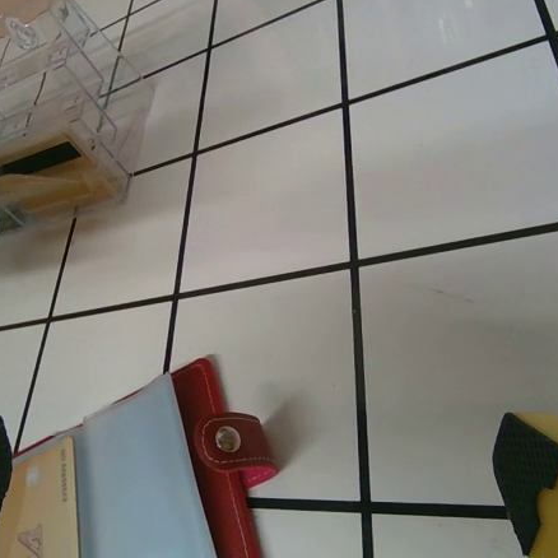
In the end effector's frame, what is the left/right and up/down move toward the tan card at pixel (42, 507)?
97 millimetres left, then 142 millimetres down.
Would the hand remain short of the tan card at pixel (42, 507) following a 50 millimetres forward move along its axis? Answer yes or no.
Yes.
